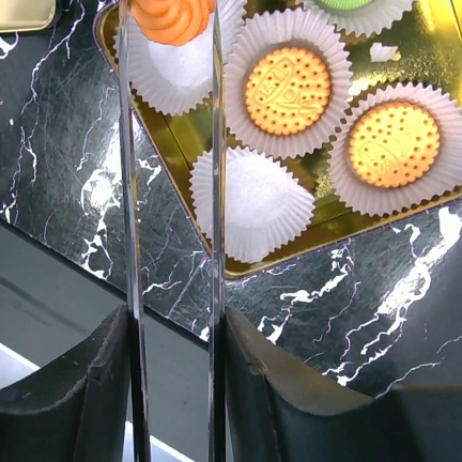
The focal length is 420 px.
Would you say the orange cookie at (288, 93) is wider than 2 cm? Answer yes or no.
yes
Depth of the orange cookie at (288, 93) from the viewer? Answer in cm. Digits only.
24.2
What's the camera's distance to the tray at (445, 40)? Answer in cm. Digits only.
21.7
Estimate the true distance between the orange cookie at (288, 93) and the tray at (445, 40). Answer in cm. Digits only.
8.3
